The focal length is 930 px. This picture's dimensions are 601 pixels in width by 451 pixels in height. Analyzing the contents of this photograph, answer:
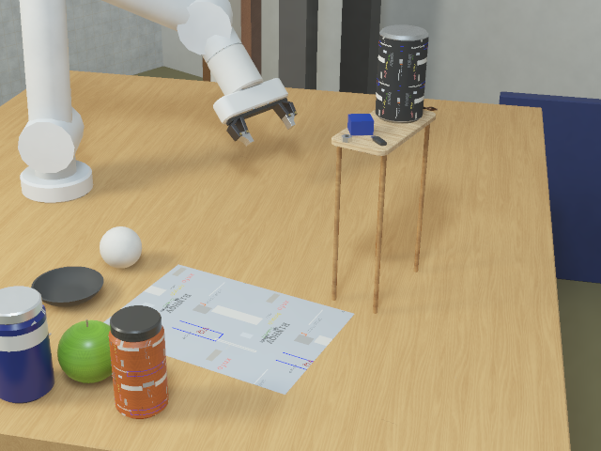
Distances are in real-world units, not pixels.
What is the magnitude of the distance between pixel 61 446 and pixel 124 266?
385mm

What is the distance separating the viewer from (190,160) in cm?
179.2

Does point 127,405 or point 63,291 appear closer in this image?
point 127,405

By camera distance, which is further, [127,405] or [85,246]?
[85,246]

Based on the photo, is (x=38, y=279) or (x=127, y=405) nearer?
(x=127, y=405)

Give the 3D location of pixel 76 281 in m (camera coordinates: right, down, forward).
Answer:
(-0.330, 0.082, 1.364)

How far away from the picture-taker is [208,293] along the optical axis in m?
1.35

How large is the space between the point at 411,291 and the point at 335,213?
0.18 m

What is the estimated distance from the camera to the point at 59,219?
61.36 inches

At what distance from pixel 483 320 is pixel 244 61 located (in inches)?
25.08

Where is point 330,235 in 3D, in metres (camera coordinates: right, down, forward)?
(0.049, 0.016, 1.521)

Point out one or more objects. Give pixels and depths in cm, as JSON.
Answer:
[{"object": "can", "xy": [401, 73], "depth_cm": 123.6}, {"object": "ball", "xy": [120, 247], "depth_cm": 137.6}, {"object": "block", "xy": [361, 124], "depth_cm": 122.3}]

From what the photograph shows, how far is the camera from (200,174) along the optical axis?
5.686 feet

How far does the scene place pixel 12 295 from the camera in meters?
1.09

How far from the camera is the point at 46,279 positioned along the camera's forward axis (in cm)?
135.0

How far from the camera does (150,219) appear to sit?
1.56 m

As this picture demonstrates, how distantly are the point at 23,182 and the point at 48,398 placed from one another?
594 mm

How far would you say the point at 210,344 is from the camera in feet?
4.05
